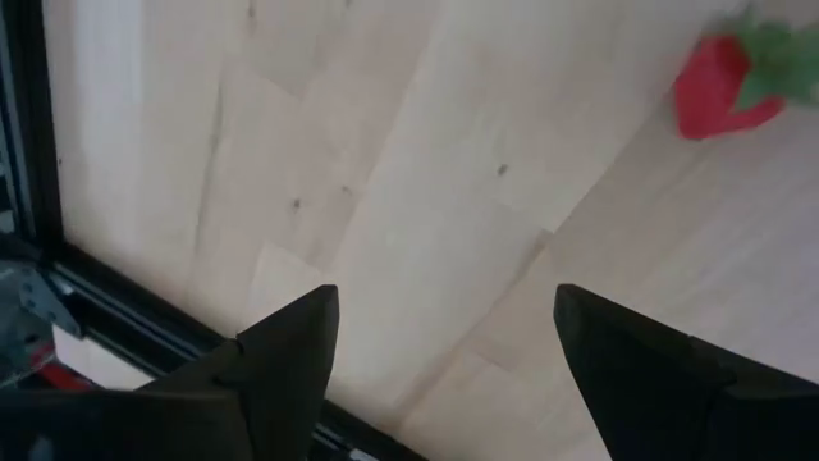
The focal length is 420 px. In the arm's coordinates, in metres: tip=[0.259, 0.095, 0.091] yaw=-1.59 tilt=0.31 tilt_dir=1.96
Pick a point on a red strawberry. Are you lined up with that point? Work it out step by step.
Red strawberry: at (718, 65)
Going straight down, the gripper lands at: (496, 180)
Gap right in the picture ~ 0.069 m
Gap up in the picture ~ 0.055 m
Picture right, in the arm's axes = (cos(yaw), sin(yaw)) = (cos(-1.59), sin(-1.59)) = (-0.019, -1.000)
Picture up, in the arm's axes = (-sin(yaw), cos(yaw)) = (1.000, -0.019)
Move = gap right * picture right + gap up * picture up = 0.069 * (-0.019, -1.000) + 0.055 * (1.000, -0.019) = (0.054, -0.070) m
Goal = tip + move = (0.259, 0.095) + (0.054, -0.070) = (0.313, 0.025) m
Distance to move = sqrt(0.054**2 + (-0.070)**2) = 0.088 m
Lined up (within 0.02 m)? 0.088 >= 0.02, so no
